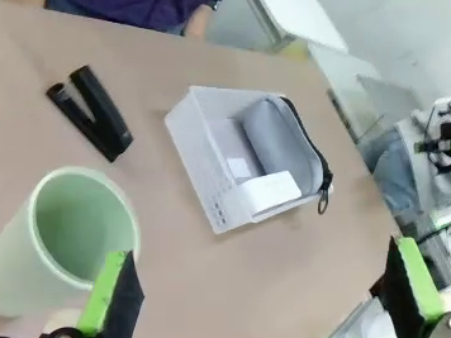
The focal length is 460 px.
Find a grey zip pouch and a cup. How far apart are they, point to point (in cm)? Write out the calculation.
Grey zip pouch: pixel (281, 143), depth ≈ 79.0 cm
Cup: pixel (44, 260), depth ≈ 26.3 cm
Gap in the image plane ≈ 21.3 cm
Depth gap = 79.0 − 26.3 = 52.7 cm
Straight-line distance = √(gap in the image plane² + depth gap²) = √(21.3² + 52.7²) = 56.8 cm
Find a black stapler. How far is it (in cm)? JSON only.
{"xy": [107, 131], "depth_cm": 54.3}
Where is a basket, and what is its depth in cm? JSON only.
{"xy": [214, 147], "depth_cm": 62.5}
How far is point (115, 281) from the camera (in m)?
0.117
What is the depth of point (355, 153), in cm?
119.4
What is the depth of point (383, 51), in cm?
319.0
